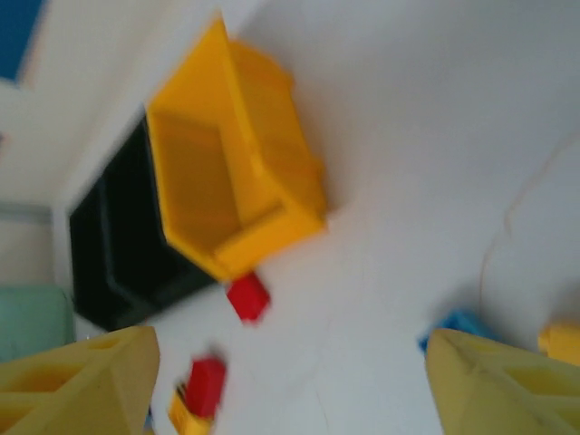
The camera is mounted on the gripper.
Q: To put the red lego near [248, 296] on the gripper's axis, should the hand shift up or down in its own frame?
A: Down
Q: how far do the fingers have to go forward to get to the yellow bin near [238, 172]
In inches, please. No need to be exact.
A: 10in
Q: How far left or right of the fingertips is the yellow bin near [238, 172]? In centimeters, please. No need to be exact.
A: Left 5cm
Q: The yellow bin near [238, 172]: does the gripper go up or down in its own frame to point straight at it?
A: Down
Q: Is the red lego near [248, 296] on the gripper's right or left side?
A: Left
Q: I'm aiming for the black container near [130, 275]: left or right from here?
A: Left
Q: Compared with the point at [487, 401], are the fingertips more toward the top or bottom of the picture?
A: Top
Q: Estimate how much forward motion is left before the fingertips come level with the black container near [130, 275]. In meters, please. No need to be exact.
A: 0.23m
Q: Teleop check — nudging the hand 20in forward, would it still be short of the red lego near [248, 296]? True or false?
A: False
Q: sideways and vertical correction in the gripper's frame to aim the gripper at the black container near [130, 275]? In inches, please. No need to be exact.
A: Left 7in, then down 6in
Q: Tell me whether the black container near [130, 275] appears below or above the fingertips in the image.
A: Above
